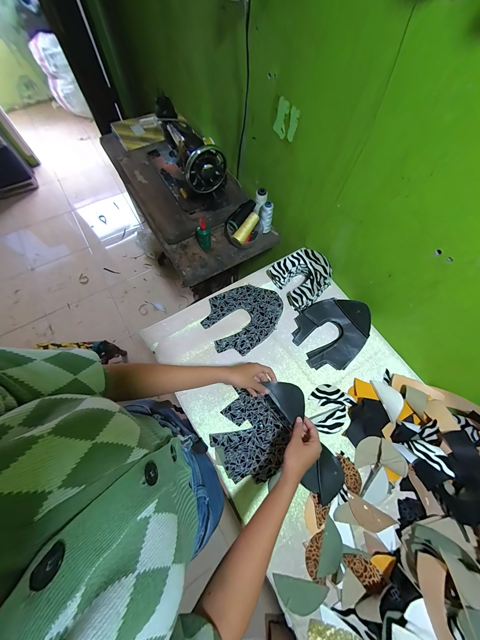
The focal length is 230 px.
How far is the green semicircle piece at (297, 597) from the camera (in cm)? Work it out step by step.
Edges: (272, 576), (328, 591)
Actual span ≈ 11.9 cm
Span in pixels = √((328 − 272)² + (591 − 576)²) = 58 px
Distance = focal length × actual span / span in pixels = 230 × 11.9 / 58 = 47.2 cm
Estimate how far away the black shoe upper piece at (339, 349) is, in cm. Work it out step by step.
Edges: (292, 334), (369, 334)
Actual span ≈ 22.7 cm
Span in pixels = 369 − 292 = 77 px
Distance = focal length × actual span / span in pixels = 230 × 22.7 / 77 = 67.8 cm
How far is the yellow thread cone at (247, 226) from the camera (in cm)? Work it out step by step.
Edges: (258, 215), (237, 241)
Actual span ≈ 11.4 cm
Span in pixels = √((258 − 237)² + (241 − 215)²) = 33 px
Distance = focal length × actual span / span in pixels = 230 × 11.4 / 33 = 79.5 cm
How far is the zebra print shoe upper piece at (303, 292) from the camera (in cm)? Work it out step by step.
Edges: (280, 289), (323, 255)
Actual span ≈ 17.5 cm
Span in pixels = √((323 − 280)² + (289 − 255)²) = 55 px
Distance = focal length × actual span / span in pixels = 230 × 17.5 / 55 = 73.2 cm
